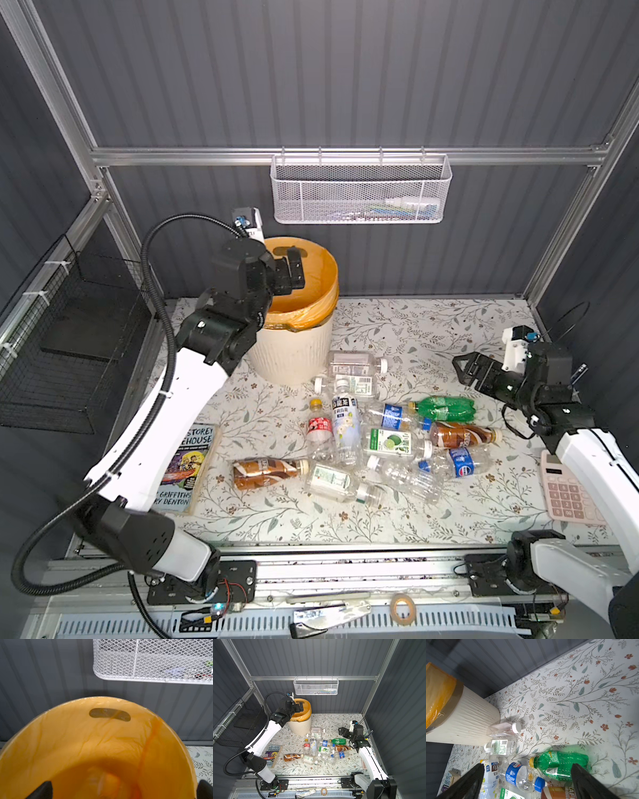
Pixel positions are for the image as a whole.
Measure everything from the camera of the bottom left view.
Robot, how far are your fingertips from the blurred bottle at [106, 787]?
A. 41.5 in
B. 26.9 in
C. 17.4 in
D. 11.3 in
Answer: D. 11.3 in
